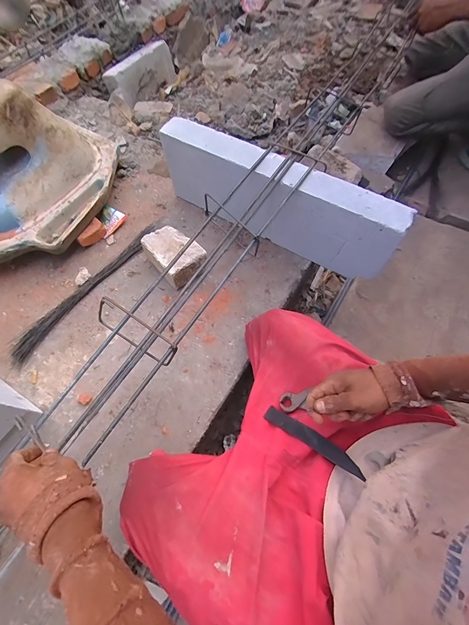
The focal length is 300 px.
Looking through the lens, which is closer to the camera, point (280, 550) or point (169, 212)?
point (280, 550)

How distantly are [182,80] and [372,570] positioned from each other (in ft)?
5.282

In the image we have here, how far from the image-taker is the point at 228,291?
744 millimetres

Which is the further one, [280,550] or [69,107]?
[69,107]

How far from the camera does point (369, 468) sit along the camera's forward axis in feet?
1.382

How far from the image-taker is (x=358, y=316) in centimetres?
86.9

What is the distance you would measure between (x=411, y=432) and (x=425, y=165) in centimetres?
112.4

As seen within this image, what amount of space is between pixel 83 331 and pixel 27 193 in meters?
0.371

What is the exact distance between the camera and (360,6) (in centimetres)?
134.8

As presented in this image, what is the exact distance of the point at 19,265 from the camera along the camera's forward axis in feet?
2.604

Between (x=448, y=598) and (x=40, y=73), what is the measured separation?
1.624m

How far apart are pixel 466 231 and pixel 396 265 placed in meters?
0.291

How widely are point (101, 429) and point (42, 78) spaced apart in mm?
1224

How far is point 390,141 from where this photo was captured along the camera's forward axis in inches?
41.83

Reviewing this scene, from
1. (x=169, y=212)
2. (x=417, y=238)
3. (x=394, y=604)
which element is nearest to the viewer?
(x=394, y=604)

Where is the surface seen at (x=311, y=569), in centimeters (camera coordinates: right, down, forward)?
(9.2, 30.7, 35.6)

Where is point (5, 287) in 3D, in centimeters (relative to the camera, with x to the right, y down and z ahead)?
(-58.8, -6.5, 76.4)

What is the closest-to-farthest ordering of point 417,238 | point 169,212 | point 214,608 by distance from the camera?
point 214,608
point 169,212
point 417,238

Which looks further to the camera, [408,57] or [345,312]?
[408,57]

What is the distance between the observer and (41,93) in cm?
99.5

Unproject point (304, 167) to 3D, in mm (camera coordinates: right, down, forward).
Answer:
(152, -314, 642)

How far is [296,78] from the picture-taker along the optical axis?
117.2 centimetres

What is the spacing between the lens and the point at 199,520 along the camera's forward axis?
41.7 cm
